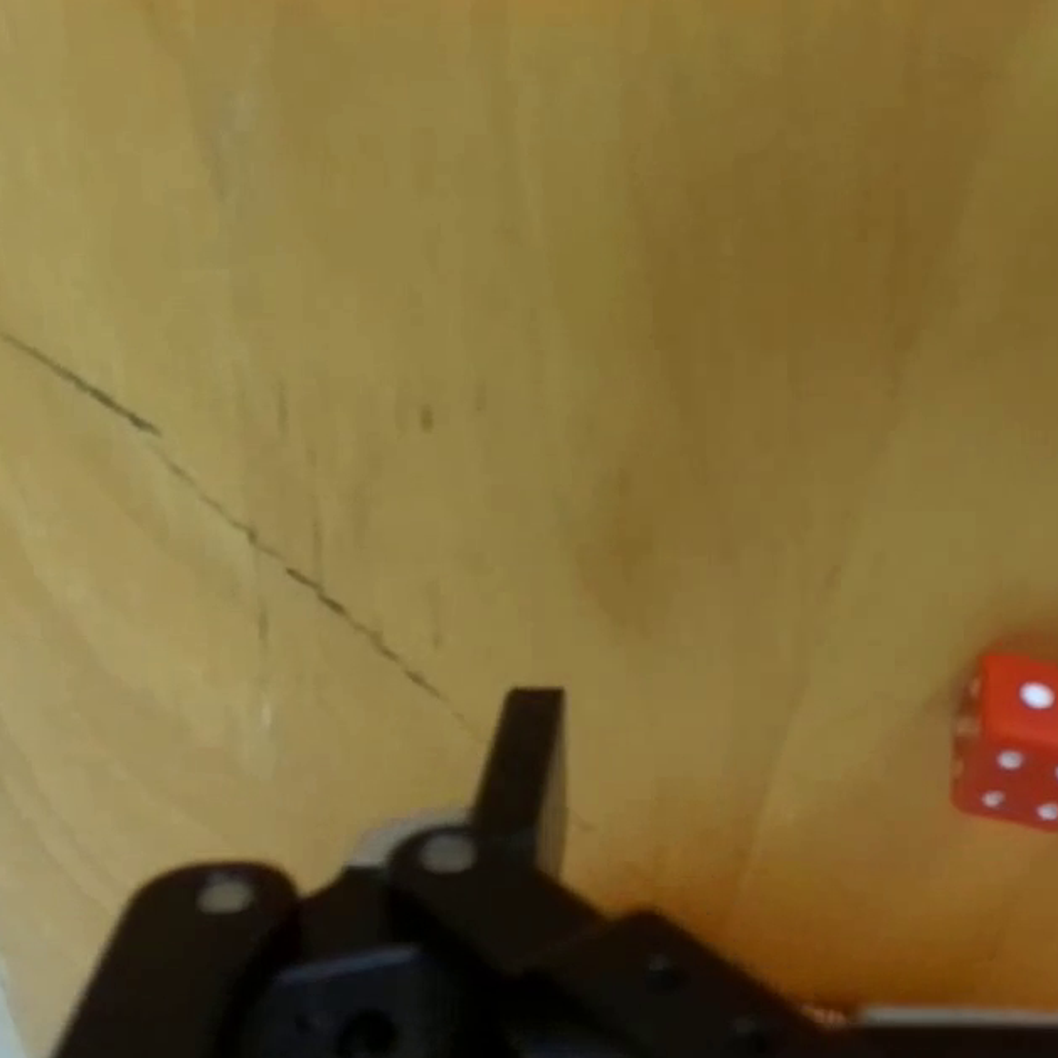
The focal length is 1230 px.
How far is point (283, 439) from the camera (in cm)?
16.0
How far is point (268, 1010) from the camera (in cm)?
10.0
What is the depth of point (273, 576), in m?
0.176
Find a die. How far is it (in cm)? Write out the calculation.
Position in the image: (1030, 742)
Endpoints: (1012, 824), (1047, 659)
Size in the image = sqrt((1047 - 1012)^2 + (824 - 659)^2) = 169 px
Actual size ≈ 2.2 cm
Depth = focal length * actual size / size in the image = 1230 * 2.2 / 169 = 16.0 cm
